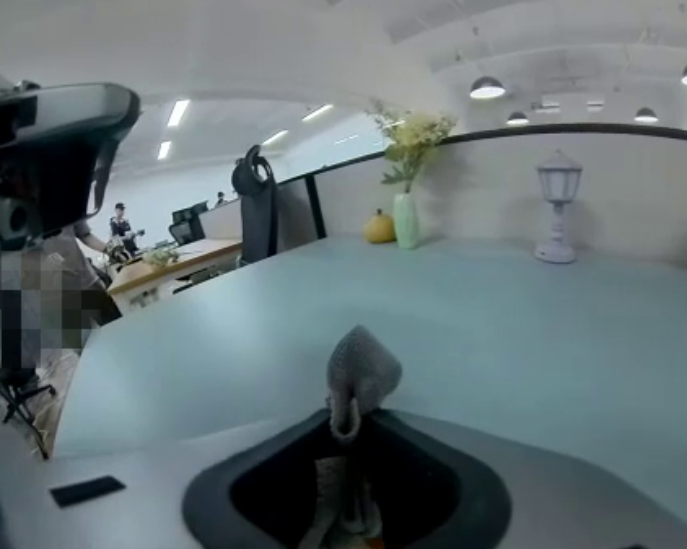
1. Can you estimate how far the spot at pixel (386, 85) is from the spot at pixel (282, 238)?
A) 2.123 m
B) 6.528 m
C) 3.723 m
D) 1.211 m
C)
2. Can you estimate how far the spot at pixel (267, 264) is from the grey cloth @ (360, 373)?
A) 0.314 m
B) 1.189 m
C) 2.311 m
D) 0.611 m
D)
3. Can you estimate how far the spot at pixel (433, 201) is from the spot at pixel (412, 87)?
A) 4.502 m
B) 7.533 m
A)
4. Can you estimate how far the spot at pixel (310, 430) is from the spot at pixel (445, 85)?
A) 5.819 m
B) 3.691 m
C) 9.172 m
A)
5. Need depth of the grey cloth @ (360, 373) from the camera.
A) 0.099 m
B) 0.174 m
A)
